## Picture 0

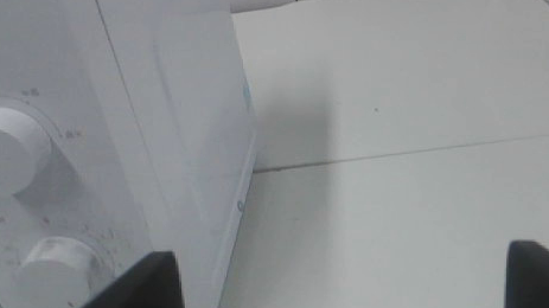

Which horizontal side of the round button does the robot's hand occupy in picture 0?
Right
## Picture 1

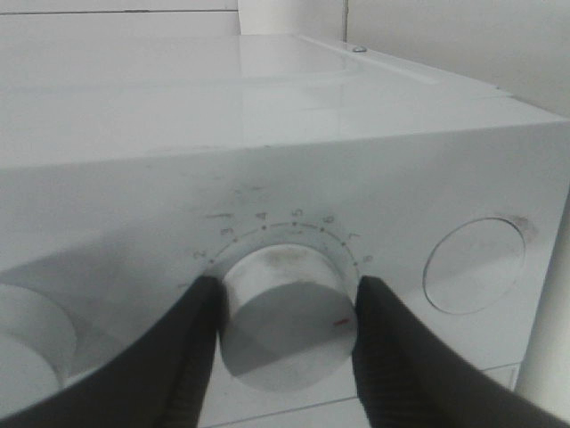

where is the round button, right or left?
Right
